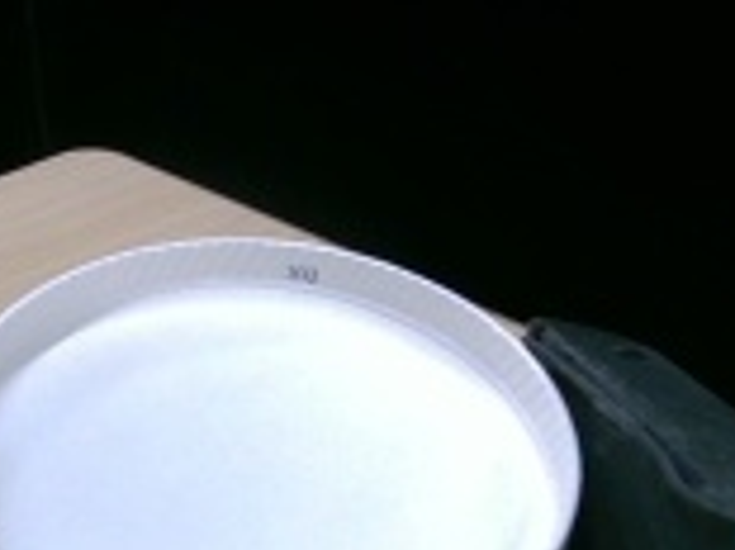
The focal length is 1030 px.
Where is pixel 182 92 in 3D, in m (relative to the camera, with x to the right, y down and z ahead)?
(-0.240, -0.235, 1.321)

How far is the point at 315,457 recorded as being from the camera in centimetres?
8.8

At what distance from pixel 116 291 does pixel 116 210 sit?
43.7 centimetres

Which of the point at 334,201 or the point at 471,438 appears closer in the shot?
the point at 471,438

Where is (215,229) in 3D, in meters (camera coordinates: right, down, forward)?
(-0.078, -0.023, 0.521)

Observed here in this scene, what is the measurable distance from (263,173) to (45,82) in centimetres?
41.5

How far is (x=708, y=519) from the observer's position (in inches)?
3.07

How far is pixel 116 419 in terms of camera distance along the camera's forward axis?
8.8 cm

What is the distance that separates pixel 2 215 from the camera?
0.502 meters

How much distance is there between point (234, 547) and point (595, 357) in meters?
0.040

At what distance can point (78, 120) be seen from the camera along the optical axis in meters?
1.453

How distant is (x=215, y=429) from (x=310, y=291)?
0.99 inches

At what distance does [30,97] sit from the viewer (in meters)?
1.473

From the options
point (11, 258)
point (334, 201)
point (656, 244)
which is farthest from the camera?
point (334, 201)

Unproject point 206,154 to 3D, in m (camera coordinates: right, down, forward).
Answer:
(-0.210, -0.156, 1.326)

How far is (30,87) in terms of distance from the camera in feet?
4.818

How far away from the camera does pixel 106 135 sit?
4.658 feet

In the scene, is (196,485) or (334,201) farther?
(334,201)

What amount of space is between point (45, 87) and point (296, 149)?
462 millimetres

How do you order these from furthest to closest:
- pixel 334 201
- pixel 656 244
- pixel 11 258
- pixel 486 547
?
pixel 334 201 > pixel 656 244 > pixel 11 258 > pixel 486 547

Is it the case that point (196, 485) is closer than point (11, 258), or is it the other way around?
point (196, 485)

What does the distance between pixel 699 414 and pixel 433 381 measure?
2.2 centimetres

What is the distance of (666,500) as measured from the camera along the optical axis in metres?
0.083
